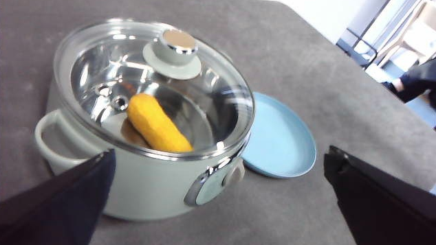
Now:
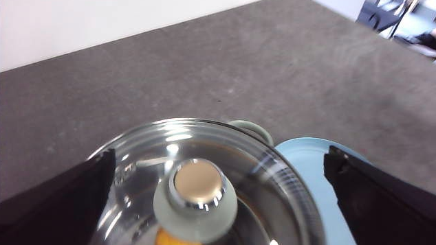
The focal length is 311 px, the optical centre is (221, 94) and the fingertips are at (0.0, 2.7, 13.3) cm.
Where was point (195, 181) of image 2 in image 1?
[177, 40]
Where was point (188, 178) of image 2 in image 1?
[173, 36]
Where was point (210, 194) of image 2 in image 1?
[185, 48]
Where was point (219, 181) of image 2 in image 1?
[193, 45]
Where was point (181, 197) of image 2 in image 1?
[165, 43]
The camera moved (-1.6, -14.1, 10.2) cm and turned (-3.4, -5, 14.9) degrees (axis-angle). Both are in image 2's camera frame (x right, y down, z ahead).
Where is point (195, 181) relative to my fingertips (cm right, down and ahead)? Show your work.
Same point in image 1: (177, 40)
Lens distortion: small
Without the rotation = (177, 40) rotated by (3.4, 5, -14.9) degrees = (189, 31)
Parallax in y = 31 - 181 = -150 px
Pixels from centre = 31 - 94 = -63 px
Depth = (focal length * move down - pixels from centre * move ahead) / parallax = (311 * (-14.1) - (-63) * 10.2) / (-150) = (-4385.1 - (-642.6)) / (-150) = -3742.5 / (-150) = 24.9 cm
Right of the camera = (x - centre x) * depth / focal length = (195 - 221) * 24.9 / 311 = -2.1 cm
Down from the camera = (y - centre y) * depth / focal length = (181 - 94) * 24.9 / 311 = 7.0 cm
Offset = (right, down, depth) - fingertips = (-2.1, 7.0, 24.9) - (0.0, 2.7, 13.3) = (-2.1, 4.3, 11.6) cm
Between the fingers? no
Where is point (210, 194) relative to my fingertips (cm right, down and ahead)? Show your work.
Same point in image 1: (185, 48)
Lens distortion: small
Without the rotation = (185, 48) rotated by (3.4, 5, -14.9) degrees = (199, 37)
Parallax in y = 37 - 194 = -157 px
Pixels from centre = 37 - 94 = -57 px
Depth = (focal length * move down - pixels from centre * move ahead) / parallax = (311 * (-14.1) - (-57) * 10.2) / (-157) = (-4385.1 - (-581.4)) / (-157) = -3803.7 / (-157) = 24.2 cm
Right of the camera = (x - centre x) * depth / focal length = (210 - 221) * 24.2 / 311 = -0.9 cm
Down from the camera = (y - centre y) * depth / focal length = (194 - 94) * 24.2 / 311 = 7.8 cm
Offset = (right, down, depth) - fingertips = (-0.9, 7.8, 24.2) - (0.0, 2.7, 13.3) = (-0.9, 5.1, 10.9) cm
Between the fingers? no
